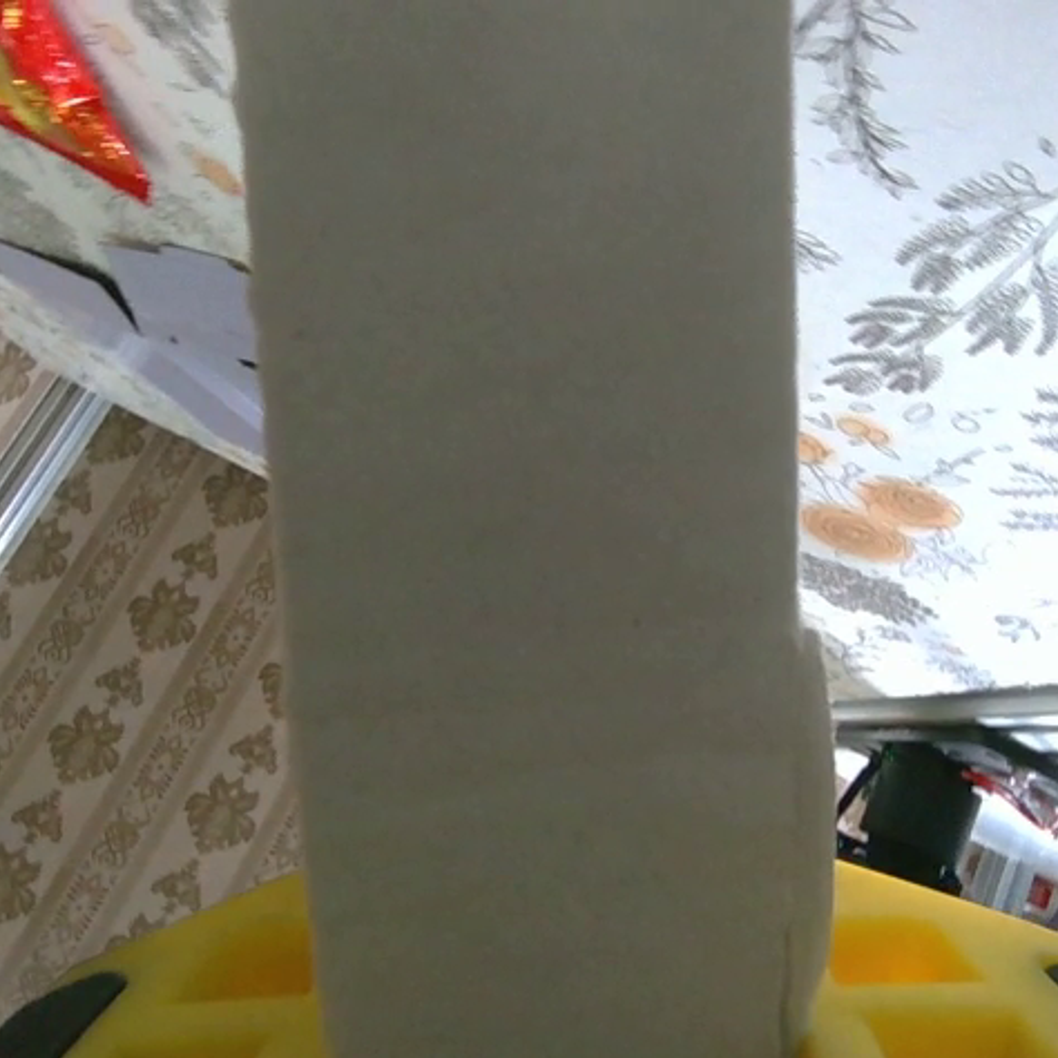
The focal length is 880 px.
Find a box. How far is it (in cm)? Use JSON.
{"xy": [521, 516], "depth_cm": 5.2}
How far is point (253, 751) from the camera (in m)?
0.816
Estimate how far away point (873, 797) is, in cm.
55.1
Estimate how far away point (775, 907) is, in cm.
5.6
